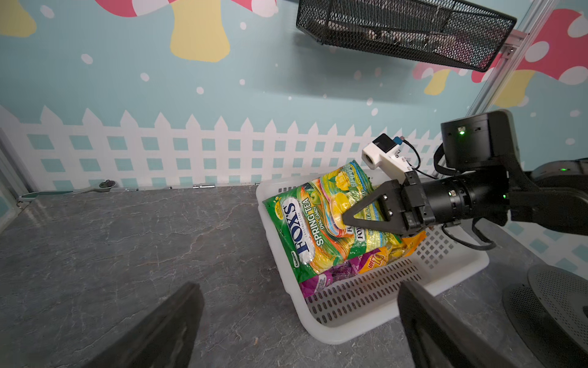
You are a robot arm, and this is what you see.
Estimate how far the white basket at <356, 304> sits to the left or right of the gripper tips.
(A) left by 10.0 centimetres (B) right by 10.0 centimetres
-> B
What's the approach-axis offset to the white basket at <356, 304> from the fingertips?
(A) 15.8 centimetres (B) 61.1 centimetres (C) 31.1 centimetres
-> A
